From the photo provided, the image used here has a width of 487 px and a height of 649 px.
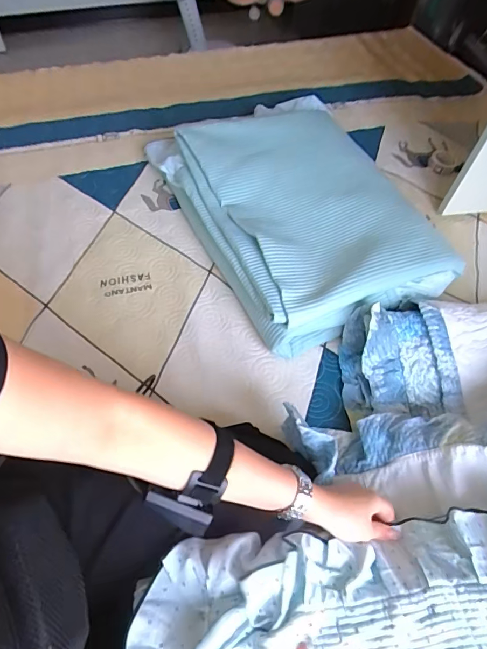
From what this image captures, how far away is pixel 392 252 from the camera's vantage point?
2.179ft

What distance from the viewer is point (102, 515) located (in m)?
0.396

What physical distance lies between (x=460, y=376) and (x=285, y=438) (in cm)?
27.7

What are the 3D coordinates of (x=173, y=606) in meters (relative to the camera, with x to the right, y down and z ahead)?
(-0.065, 0.264, 0.372)

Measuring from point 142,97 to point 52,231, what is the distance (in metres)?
0.528

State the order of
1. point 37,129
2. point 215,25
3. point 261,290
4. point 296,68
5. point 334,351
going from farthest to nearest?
point 215,25, point 296,68, point 37,129, point 334,351, point 261,290

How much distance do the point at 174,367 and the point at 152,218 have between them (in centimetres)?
35.8

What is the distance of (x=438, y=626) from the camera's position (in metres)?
0.375

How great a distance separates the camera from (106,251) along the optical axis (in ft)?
2.587

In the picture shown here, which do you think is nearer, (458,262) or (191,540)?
(191,540)

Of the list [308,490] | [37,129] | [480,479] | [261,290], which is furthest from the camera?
[37,129]

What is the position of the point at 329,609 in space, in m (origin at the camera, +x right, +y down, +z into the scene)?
(0.082, 0.271, 0.378)

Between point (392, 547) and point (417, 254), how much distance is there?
44.7 cm

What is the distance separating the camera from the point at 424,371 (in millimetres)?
594

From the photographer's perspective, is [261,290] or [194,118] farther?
[194,118]

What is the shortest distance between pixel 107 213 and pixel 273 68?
0.652m

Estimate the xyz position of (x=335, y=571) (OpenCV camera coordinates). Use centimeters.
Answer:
(9.4, 25.2, 40.5)

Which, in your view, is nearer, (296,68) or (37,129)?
(37,129)

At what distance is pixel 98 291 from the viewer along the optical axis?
73.4cm

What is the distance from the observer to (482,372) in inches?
23.20

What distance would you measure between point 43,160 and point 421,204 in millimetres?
864

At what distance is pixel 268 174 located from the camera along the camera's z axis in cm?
78.5

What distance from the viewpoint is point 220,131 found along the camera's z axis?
84.3cm
